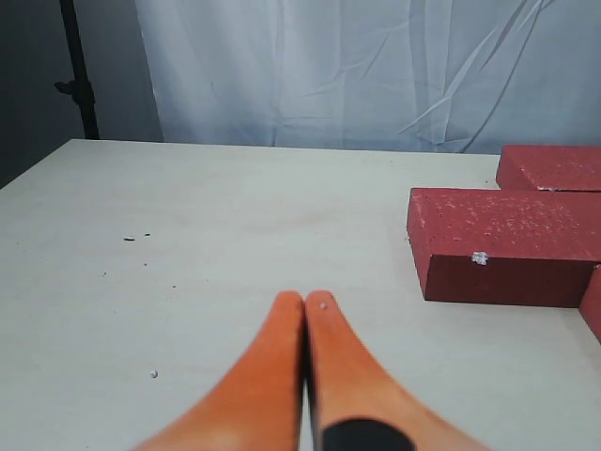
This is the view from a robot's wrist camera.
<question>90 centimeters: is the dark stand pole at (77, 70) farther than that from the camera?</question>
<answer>no</answer>
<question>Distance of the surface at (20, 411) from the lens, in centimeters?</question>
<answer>The surface at (20, 411) has a depth from the camera of 30.9 centimeters.</answer>
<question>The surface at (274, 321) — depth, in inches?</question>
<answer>In this image, the depth of the surface at (274, 321) is roughly 3.8 inches.</answer>
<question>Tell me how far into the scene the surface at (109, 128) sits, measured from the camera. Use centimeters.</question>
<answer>The surface at (109, 128) appears at a camera distance of 75.1 centimeters.</answer>
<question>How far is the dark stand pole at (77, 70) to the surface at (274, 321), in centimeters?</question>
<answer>The distance from the dark stand pole at (77, 70) to the surface at (274, 321) is 70.5 centimeters.</answer>
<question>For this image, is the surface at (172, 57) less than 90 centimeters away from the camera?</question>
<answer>yes</answer>
